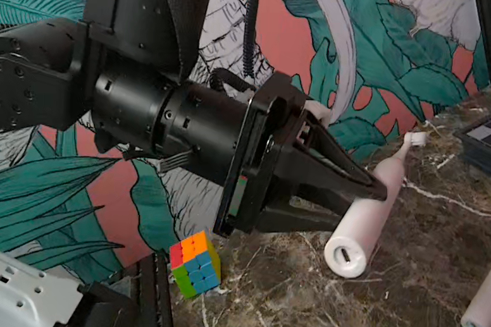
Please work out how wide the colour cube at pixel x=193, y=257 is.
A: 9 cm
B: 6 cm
B
